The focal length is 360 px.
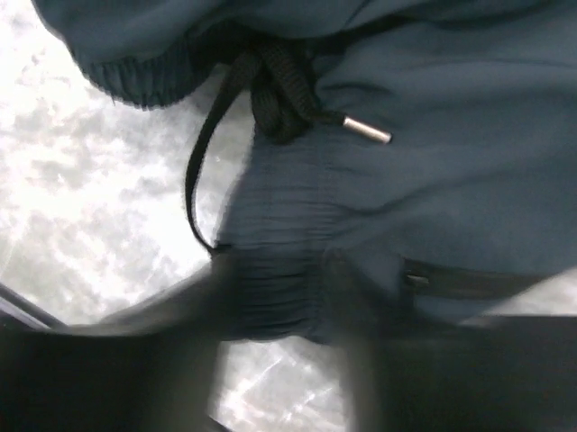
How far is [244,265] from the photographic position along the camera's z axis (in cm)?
15.5

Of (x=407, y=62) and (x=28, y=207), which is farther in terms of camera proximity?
(x=28, y=207)

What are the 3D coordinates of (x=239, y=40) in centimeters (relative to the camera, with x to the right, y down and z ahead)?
(-2.5, -7.7, 15.6)

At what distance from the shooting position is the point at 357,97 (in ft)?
0.518

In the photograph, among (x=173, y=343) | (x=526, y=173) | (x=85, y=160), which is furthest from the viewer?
(x=85, y=160)

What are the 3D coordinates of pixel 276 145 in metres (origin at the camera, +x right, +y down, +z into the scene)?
(-0.009, -0.032, 0.167)

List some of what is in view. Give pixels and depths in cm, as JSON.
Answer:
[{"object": "black drawstring", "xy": [270, 100], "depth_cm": 16.0}, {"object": "elastic waistband", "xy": [279, 225], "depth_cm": 15.6}]

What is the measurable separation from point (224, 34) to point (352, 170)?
0.261ft

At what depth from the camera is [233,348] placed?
7.40 inches

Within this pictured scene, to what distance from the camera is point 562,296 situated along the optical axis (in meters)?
0.152

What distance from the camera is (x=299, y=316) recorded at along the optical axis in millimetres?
154

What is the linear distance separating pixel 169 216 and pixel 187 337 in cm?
12.8

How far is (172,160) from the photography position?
20.1cm

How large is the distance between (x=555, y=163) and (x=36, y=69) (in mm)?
297

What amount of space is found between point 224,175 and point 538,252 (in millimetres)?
150

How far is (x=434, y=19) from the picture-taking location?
0.489ft

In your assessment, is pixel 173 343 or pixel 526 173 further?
pixel 526 173

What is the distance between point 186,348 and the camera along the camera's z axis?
83mm
